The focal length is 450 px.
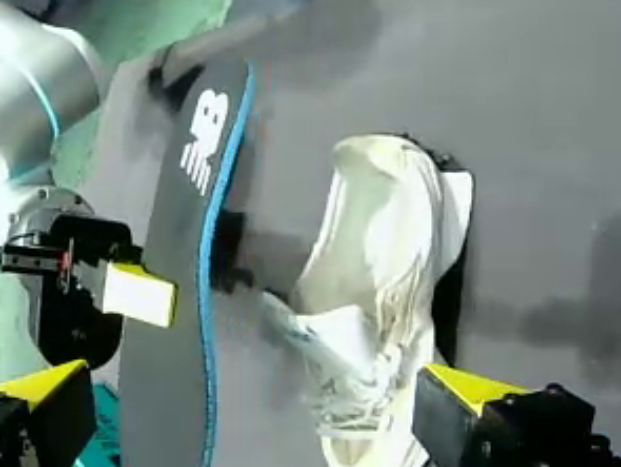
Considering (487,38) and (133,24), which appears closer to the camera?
(487,38)

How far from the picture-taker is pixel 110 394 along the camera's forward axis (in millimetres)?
653

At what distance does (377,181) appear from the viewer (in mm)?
345

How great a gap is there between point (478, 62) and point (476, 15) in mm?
54

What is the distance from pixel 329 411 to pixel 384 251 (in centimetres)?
13.5

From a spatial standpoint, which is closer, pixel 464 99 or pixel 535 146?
pixel 535 146

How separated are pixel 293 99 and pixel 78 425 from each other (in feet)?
1.54

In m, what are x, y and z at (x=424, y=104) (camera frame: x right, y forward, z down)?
(0.109, 0.402, -0.121)

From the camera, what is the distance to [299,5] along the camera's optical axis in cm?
53.8

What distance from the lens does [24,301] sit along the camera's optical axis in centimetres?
313.1

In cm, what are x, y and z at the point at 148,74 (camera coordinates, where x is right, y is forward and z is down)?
(-31.0, 78.1, -30.6)

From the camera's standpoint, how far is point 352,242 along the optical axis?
360 mm

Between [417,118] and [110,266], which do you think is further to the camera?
[417,118]

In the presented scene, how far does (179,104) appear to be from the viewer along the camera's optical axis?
676 millimetres

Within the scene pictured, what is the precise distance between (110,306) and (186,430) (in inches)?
2.99

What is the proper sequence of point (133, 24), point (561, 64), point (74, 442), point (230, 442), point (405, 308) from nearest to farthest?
point (74, 442), point (405, 308), point (561, 64), point (230, 442), point (133, 24)

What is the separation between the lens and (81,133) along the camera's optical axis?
2.97m

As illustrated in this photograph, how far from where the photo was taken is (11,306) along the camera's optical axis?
3.34 metres

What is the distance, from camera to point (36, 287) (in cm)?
26.3

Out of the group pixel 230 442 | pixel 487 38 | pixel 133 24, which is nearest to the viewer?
pixel 487 38

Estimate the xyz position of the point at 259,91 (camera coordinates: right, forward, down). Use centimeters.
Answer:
(-6.4, 55.4, -18.3)

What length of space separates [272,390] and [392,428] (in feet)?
0.62

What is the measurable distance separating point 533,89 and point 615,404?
261mm
